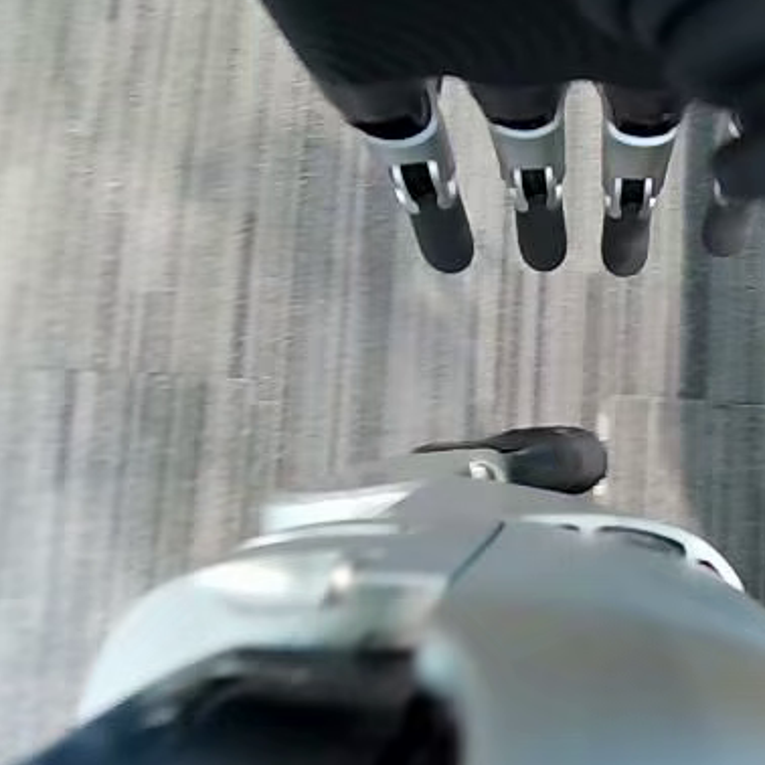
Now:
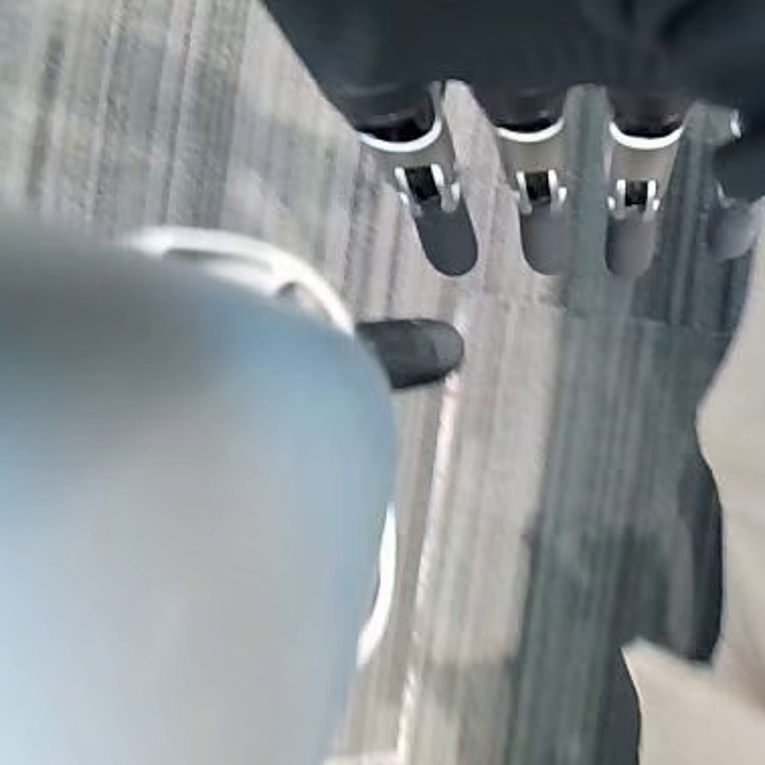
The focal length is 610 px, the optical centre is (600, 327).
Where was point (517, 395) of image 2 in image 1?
[665, 498]
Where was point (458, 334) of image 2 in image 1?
[602, 440]
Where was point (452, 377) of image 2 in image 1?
[600, 483]
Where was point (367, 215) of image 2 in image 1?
[510, 332]
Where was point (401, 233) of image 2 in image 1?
[542, 346]
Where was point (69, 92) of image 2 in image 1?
[264, 256]
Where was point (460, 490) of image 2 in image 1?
hidden
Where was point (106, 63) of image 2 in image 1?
[291, 228]
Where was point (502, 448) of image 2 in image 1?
hidden
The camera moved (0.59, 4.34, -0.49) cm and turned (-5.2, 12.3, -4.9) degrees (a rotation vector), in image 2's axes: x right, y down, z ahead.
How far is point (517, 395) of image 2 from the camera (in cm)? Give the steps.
Match in image 1: (665, 498)
Lens distortion: small
Without the rotation = (665, 498) rotated by (5.2, -12.3, 4.9) degrees = (521, 439)
Disparity in y = 439 − 395 = 44 px
Pixels from centre = 439 − 327 = 112 px
Depth = (focal length × move down − pixels from centre × move ahead) / disparity = (610 × 4.34 − 112 × (-0.49)) / 44 = (2647.4 − (-54.88)) / 44 = 2702.28 / 44 = 61.4 cm
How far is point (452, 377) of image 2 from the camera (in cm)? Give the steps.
Match in image 1: (600, 483)
Lens distortion: small
Without the rotation = (600, 483) rotated by (5.2, -12.3, 4.9) degrees = (457, 422)
Disparity in y = 422 − 377 = 45 px
Pixels from centre = 422 − 327 = 95 px
Depth = (focal length × move down − pixels from centre × move ahead) / disparity = (610 × 4.34 − 95 × (-0.49)) / 45 = (2647.4 − (-46.55)) / 45 = 2693.95 / 45 = 59.9 cm
